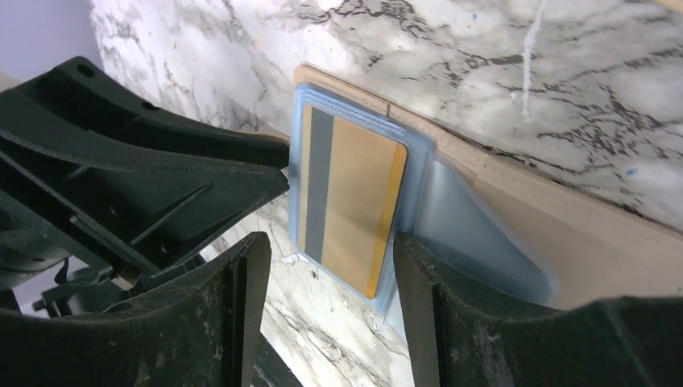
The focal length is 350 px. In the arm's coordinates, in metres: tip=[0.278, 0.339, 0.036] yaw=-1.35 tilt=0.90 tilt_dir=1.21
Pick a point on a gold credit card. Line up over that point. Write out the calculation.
Gold credit card: pixel (352, 159)
Where the gripper would land: (361, 225)
Offset right in the image ≈ -0.004 m
Offset up in the image ≈ 0.031 m
Image right, in the arm's axes = (cos(yaw), sin(yaw)) = (cos(-1.35), sin(-1.35)) = (0.219, -0.976)
Image up, in the arm's axes = (-sin(yaw), cos(yaw)) = (0.976, 0.219)
Move = offset right * image right + offset up * image up = -0.004 * (0.219, -0.976) + 0.031 * (0.976, 0.219) = (0.029, 0.011) m
Goal = tip + move = (0.278, 0.339) + (0.029, 0.011) = (0.307, 0.350) m
Distance to move = sqrt(0.029^2 + 0.011^2) = 0.031 m
Already lined up (within 0.02 m)? 0.031 >= 0.02, so no
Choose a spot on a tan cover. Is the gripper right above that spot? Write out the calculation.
Tan cover: pixel (610, 253)
Where the gripper would land: (361, 225)
Offset right in the image ≈ 0.090 m
Offset up in the image ≈ 0.025 m, ignoring height (the point only appears below the landing spot because of the viewpoint)
Image right, in the arm's axes = (cos(yaw), sin(yaw)) = (cos(-1.35), sin(-1.35)) = (0.219, -0.976)
Image up, in the arm's axes = (-sin(yaw), cos(yaw)) = (0.976, 0.219)
Move = offset right * image right + offset up * image up = 0.090 * (0.219, -0.976) + 0.025 * (0.976, 0.219) = (0.044, -0.082) m
Goal = tip + move = (0.278, 0.339) + (0.044, -0.082) = (0.322, 0.257) m
Distance to move = sqrt(0.044^2 + (-0.082)^2) = 0.093 m
Lined up (within 0.02 m)? 0.093 >= 0.02, so no
